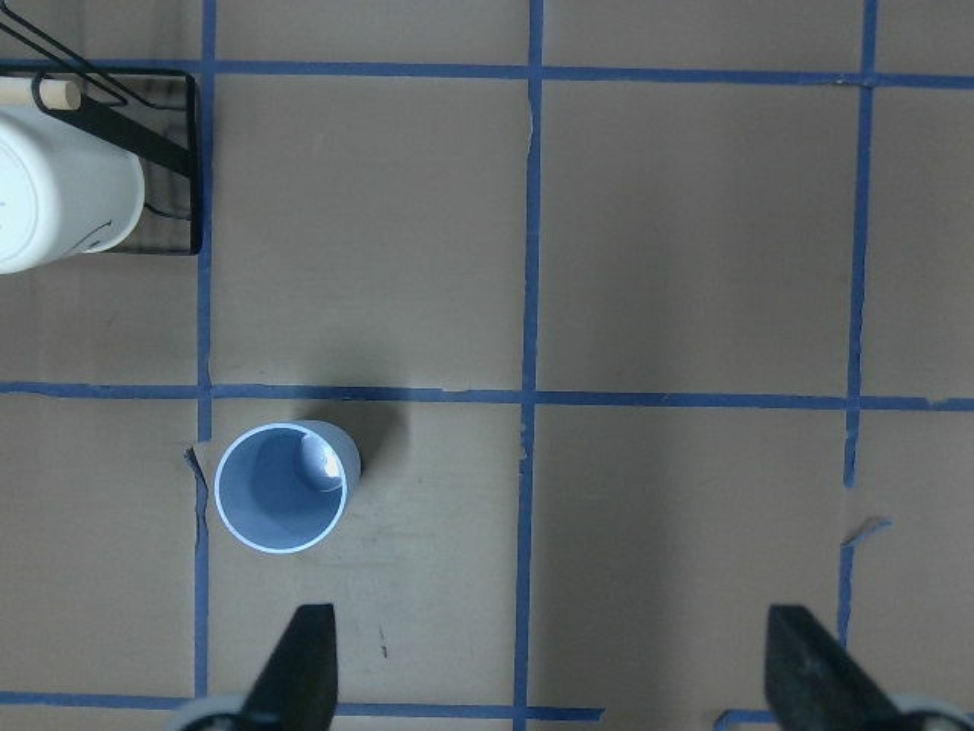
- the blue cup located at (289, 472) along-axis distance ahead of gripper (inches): 14.1
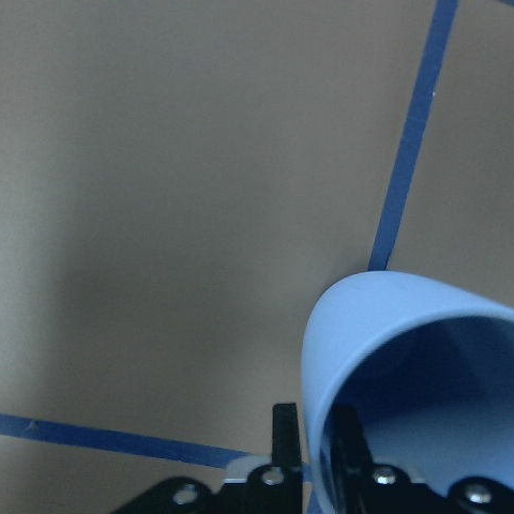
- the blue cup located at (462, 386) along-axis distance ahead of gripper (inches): 1.5
